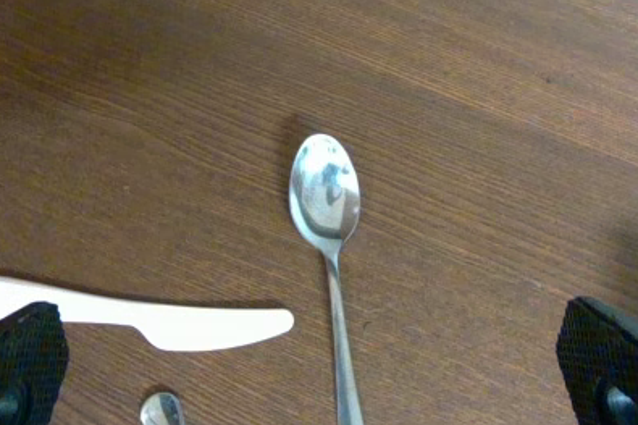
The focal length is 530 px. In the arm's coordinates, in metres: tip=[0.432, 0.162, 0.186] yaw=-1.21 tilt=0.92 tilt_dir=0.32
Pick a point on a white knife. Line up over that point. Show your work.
White knife: at (183, 328)
Spot straight below the gripper: (293, 379)
Gap right in the picture: about -0.059 m
Gap up in the picture: about 0.024 m
Picture right, in the arm's axes = (cos(yaw), sin(yaw)) = (cos(-1.21), sin(-1.21)) = (0.353, -0.936)
Picture up, in the arm's axes = (-sin(yaw), cos(yaw)) = (0.936, 0.353)
Move = gap right * picture right + gap up * picture up = -0.059 * (0.353, -0.936) + 0.024 * (0.936, 0.353) = (0.002, 0.064) m
Target = tip + move = (0.432, 0.162) + (0.002, 0.064) = (0.434, 0.226) m
Distance to move = sqrt(0.002^2 + 0.064^2) = 0.064 m
Lined up already (within 0.02 m)? 0.064 >= 0.02, so no
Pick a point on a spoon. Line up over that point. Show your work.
Spoon: at (323, 176)
Spot straight below the gripper: (293, 379)
Gap right in the picture: about 0.014 m
Gap up in the picture: about 0.104 m
Picture right, in the arm's axes = (cos(yaw), sin(yaw)) = (cos(-1.21), sin(-1.21)) = (0.353, -0.936)
Picture up, in the arm's axes = (-sin(yaw), cos(yaw)) = (0.936, 0.353)
Move = gap right * picture right + gap up * picture up = 0.014 * (0.353, -0.936) + 0.104 * (0.936, 0.353) = (0.102, 0.024) m
Target = tip + move = (0.432, 0.162) + (0.102, 0.024) = (0.534, 0.186) m
Distance to move = sqrt(0.102^2 + 0.024^2) = 0.105 m
Lined up already (within 0.02 m)? 0.105 >= 0.02, so no
